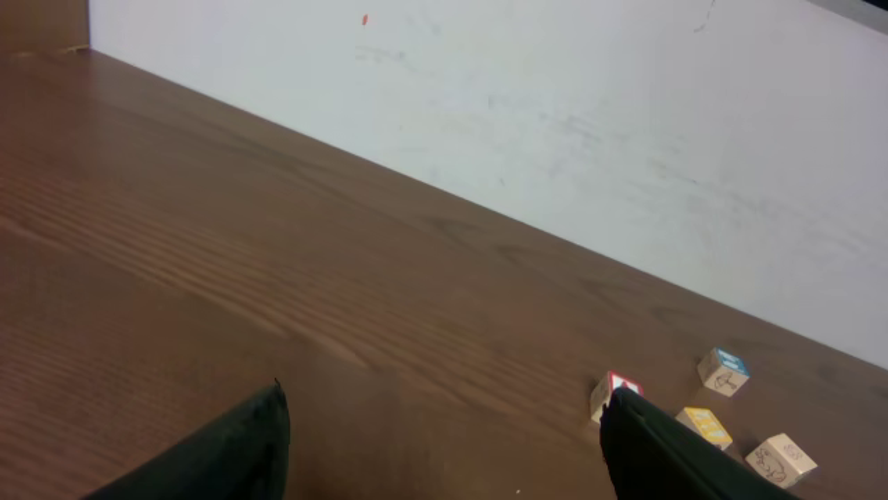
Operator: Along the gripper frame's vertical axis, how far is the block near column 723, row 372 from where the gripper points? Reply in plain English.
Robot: The gripper should go 226 millimetres down.
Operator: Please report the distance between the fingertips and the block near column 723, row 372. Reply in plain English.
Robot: Around 443 millimetres, I'd say.
